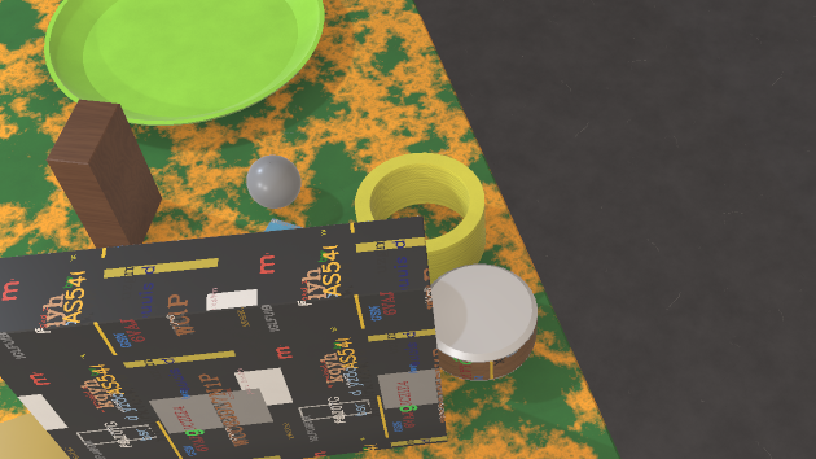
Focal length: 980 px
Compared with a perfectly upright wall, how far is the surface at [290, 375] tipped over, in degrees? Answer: Roughly 0°
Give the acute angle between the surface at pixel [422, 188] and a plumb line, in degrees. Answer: Roughly 0°
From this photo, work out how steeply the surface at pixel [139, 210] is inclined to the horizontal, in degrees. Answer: Roughly 90°
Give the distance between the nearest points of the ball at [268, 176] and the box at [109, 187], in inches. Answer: Roughly 2.9 in
